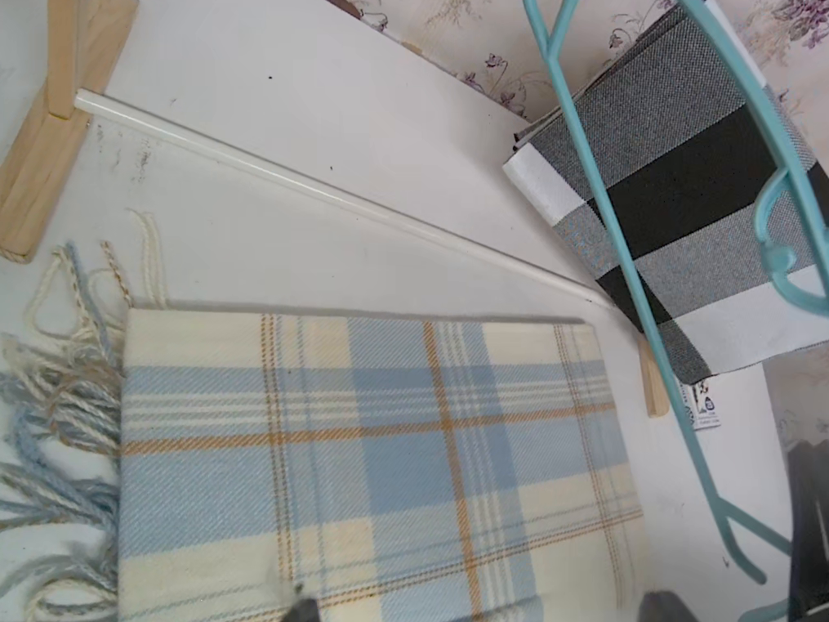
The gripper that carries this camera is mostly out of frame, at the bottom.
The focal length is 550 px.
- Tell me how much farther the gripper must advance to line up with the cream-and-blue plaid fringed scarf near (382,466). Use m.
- 0.250 meters.
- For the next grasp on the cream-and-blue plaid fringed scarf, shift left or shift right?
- Left.
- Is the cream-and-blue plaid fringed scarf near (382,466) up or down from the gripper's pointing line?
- Down.
